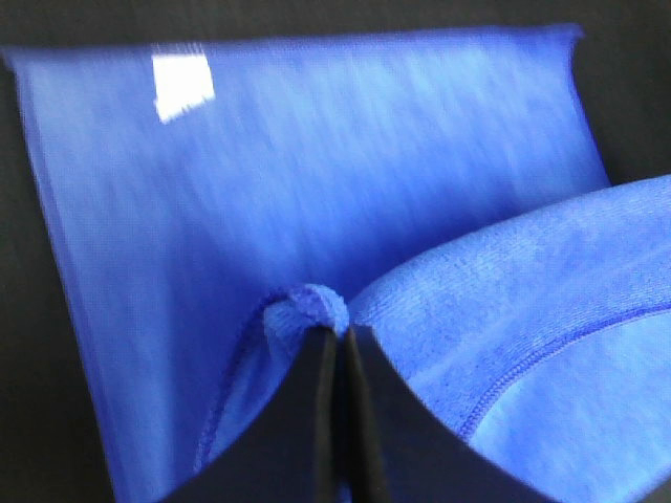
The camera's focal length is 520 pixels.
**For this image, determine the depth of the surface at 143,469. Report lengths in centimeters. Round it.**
19 cm

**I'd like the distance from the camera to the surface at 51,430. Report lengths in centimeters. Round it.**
19 cm

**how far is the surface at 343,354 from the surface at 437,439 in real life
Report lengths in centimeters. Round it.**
3 cm

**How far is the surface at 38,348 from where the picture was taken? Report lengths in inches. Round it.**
8 in

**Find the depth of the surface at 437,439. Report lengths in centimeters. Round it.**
7 cm

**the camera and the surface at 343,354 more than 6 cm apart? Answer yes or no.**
Yes

